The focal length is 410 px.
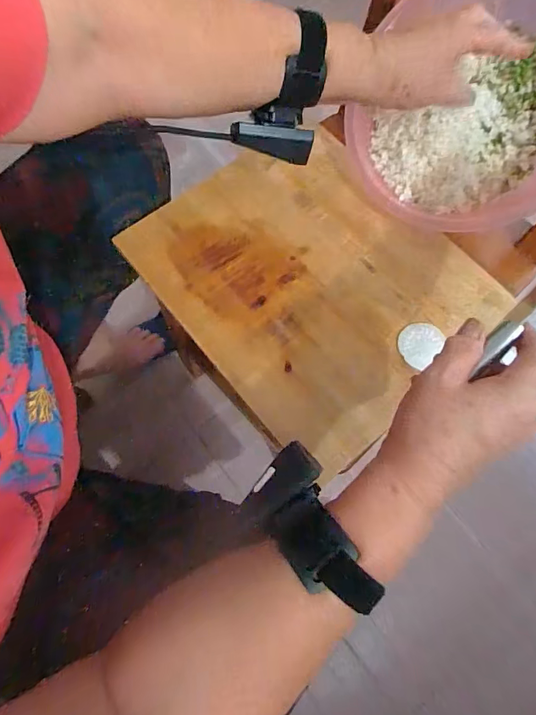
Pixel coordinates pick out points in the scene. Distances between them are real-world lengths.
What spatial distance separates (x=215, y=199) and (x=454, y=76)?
0.270 meters

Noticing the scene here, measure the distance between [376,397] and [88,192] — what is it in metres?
0.407

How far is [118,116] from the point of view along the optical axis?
29.5 centimetres

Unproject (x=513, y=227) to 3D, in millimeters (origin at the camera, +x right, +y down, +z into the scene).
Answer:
(302, -160, 496)

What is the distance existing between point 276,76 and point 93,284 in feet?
1.070

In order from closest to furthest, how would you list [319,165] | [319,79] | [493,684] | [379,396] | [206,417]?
[319,79], [379,396], [319,165], [493,684], [206,417]

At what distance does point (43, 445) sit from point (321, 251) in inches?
13.30

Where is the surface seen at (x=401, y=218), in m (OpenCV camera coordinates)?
(0.156, -0.162, 0.472)

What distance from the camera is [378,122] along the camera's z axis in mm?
487

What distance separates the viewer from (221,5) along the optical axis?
276 mm

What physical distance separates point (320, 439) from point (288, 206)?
279 mm

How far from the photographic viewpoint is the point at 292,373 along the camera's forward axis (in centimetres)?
41.4

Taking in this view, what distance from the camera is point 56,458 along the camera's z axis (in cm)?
32.3

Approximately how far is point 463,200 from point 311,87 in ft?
0.860

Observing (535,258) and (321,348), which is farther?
(535,258)

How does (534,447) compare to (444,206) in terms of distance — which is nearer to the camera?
(444,206)

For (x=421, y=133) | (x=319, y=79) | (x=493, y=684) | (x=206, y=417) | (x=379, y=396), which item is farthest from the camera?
(x=206, y=417)

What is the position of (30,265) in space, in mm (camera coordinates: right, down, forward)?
(-277, -107, 476)

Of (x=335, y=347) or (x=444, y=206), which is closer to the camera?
(x=335, y=347)

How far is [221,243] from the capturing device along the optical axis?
466 millimetres

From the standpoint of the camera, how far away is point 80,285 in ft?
1.656

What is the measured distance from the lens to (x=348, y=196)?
1.598ft

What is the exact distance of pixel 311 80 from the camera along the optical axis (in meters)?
0.317
